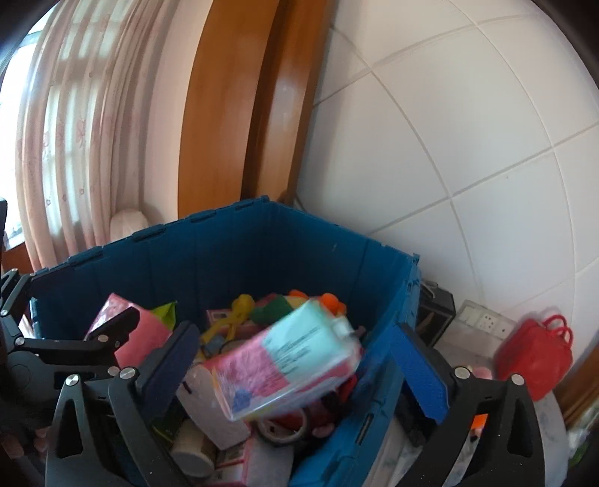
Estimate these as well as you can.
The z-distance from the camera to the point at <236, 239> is 50.4 cm.
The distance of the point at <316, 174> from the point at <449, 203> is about 38.4 cm.
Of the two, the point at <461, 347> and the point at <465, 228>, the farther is the point at <461, 347>.
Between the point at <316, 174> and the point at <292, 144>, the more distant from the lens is the point at <316, 174>.
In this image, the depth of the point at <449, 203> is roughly 50.0 cm.
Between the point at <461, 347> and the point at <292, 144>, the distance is 83.4 cm.
